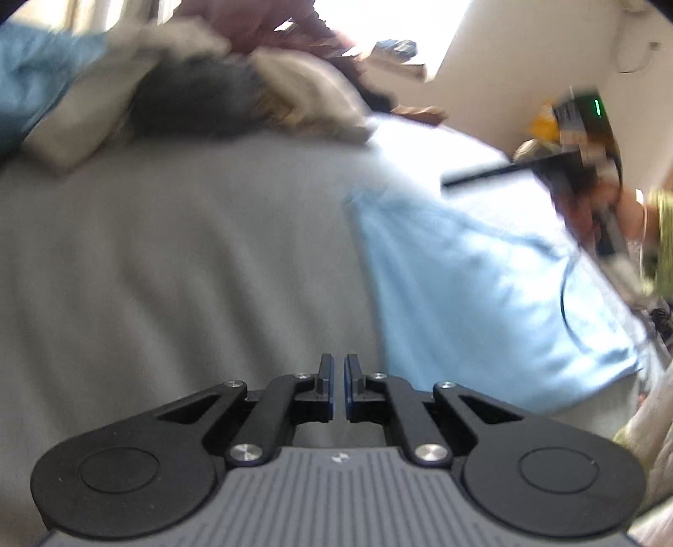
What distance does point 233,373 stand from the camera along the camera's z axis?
6.62 inches

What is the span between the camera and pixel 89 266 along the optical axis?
7.07 inches

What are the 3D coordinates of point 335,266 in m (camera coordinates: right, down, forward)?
(-0.004, -0.011, 0.262)

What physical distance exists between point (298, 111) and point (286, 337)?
453 mm

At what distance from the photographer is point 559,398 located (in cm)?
22.8

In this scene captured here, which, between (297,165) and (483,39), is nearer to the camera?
(297,165)

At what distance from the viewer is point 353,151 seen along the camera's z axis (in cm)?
48.6

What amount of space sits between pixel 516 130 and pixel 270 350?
2.147 m

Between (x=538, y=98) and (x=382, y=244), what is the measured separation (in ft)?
6.737

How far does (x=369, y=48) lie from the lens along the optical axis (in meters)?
1.477

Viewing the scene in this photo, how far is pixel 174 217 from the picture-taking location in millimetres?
245

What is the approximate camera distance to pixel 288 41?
61.2cm

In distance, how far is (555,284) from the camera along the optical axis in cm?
37.9

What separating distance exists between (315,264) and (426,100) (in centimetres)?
177.0

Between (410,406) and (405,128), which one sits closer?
(410,406)

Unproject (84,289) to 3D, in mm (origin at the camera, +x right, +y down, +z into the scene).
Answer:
(-182, 6, 166)

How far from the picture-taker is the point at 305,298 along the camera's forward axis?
227 millimetres

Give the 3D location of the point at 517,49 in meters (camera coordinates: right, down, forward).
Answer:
(1.080, -1.404, 1.271)

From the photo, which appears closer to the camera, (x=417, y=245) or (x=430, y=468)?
(x=430, y=468)

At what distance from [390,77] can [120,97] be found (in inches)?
63.49

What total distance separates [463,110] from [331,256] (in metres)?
1.841

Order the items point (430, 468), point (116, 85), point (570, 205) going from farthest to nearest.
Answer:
point (116, 85)
point (570, 205)
point (430, 468)

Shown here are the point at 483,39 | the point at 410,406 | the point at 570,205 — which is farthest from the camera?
the point at 483,39
